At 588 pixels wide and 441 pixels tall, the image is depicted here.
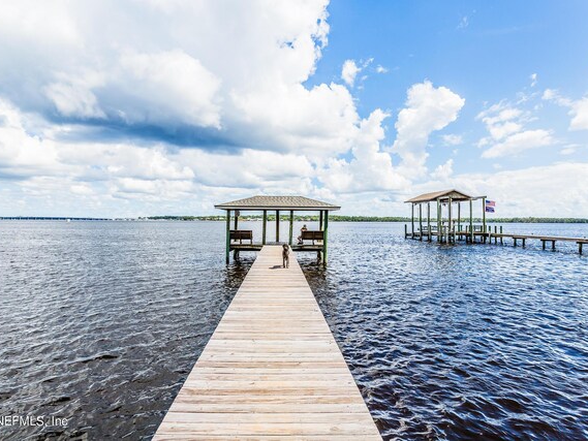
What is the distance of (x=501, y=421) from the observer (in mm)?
5564

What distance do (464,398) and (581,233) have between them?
3800 inches

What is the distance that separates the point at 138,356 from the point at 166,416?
4930 mm

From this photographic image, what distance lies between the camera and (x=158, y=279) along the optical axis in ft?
57.2

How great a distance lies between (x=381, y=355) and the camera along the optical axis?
7933 mm

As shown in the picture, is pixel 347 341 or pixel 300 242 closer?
pixel 347 341

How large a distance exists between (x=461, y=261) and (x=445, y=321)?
16303 mm

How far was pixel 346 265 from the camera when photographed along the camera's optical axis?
2269cm

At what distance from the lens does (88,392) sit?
239 inches

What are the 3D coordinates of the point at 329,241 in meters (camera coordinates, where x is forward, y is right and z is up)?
(49.01, 5.44, -3.36)

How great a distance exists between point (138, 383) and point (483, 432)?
652cm

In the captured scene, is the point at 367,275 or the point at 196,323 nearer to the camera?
the point at 196,323

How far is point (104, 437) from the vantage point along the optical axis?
4905 millimetres

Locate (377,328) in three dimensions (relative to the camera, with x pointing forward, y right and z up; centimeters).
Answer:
(980, 260, -342)

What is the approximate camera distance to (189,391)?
13.7 feet

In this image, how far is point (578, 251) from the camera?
110 ft

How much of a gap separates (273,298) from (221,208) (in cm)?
1154

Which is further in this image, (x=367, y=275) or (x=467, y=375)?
(x=367, y=275)

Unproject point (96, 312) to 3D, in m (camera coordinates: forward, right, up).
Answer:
(11.32, -7.36, -3.45)

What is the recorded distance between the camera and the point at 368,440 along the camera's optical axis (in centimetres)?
333

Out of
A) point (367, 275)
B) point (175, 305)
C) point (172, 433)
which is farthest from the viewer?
point (367, 275)

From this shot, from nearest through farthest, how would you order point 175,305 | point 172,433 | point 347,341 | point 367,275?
1. point 172,433
2. point 347,341
3. point 175,305
4. point 367,275

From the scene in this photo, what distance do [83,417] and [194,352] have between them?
9.19 feet
